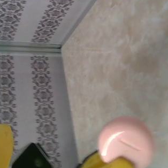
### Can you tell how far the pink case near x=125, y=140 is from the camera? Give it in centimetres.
17.5

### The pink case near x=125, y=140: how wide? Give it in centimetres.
3.3

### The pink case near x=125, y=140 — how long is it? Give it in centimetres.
4.6

